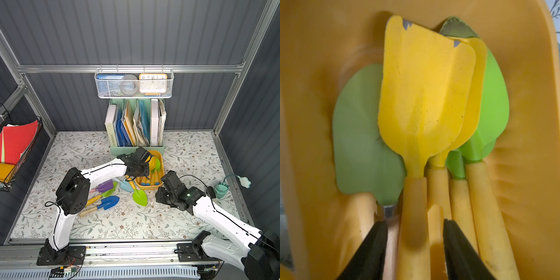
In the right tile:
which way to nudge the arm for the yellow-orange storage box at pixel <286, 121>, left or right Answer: left
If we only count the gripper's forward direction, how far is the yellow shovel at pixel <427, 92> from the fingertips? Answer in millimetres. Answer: 49
